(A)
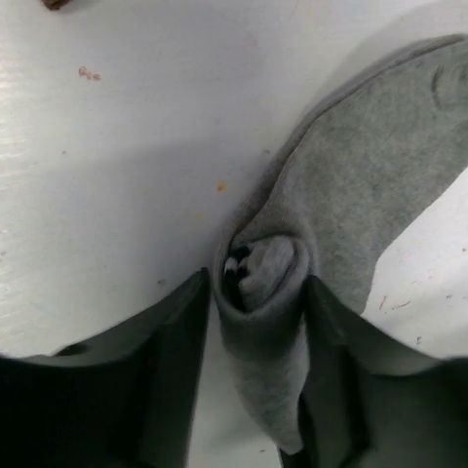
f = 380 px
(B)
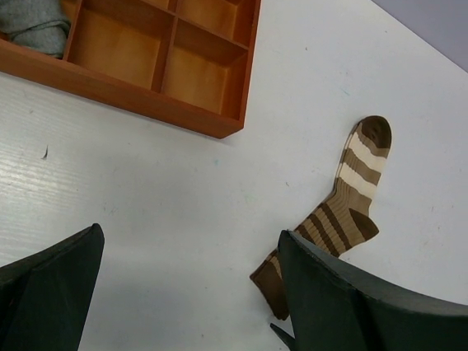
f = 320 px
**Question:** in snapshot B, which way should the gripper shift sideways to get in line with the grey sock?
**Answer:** left

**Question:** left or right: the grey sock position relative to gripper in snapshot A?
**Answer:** right

